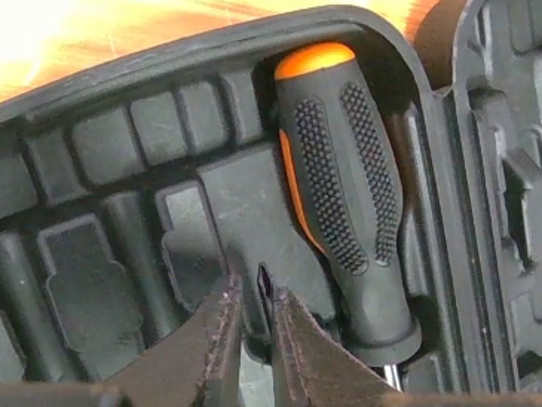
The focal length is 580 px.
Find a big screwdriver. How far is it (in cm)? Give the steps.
Position in the image: (345, 184)
Endpoints: (304, 230), (402, 205)
Size in pixels = √((402 - 304)² + (230 - 205)²) = 101 px
True size ≈ 2.8 cm
Distance = focal length · true size / size in pixels = 580 · 2.8 / 101 = 16.1 cm
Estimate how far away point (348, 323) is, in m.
0.175
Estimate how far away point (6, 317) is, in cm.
13.7
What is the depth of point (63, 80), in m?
0.124
